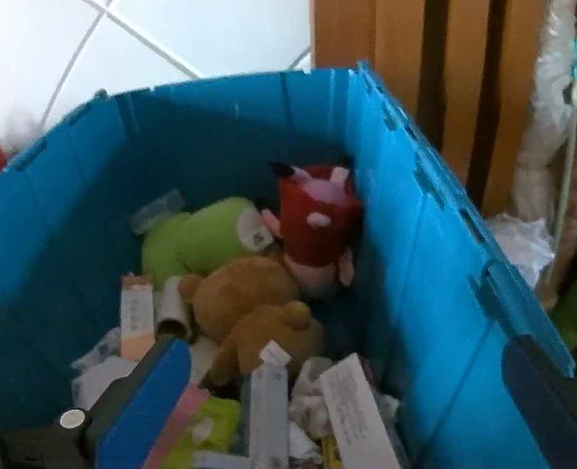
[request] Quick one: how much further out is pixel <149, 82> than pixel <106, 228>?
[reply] 25.6 cm
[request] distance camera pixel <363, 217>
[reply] 41.5 cm
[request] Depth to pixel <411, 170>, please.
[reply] 24.1 cm
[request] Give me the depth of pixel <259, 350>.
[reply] 33.7 cm
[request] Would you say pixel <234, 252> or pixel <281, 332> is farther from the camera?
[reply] pixel <234, 252>
